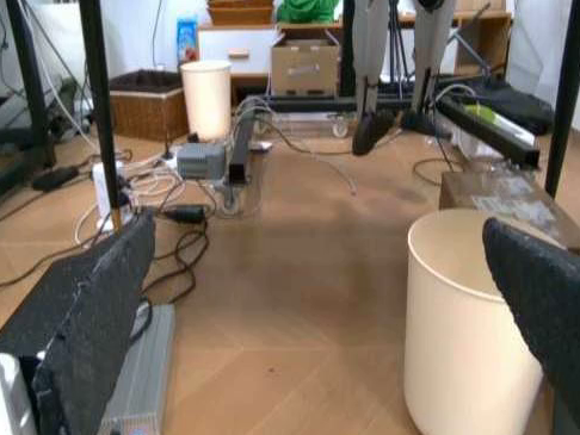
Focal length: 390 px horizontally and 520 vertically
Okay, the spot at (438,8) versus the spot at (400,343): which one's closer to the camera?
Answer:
The spot at (400,343).
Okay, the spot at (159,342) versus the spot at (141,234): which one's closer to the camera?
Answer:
The spot at (141,234).
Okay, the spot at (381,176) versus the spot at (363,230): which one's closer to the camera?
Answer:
The spot at (363,230).
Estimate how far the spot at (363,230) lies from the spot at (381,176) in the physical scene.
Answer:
~38.5 centimetres.
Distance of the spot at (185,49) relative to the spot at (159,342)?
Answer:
~186.4 centimetres.
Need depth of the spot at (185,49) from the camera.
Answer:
~232.8 centimetres.
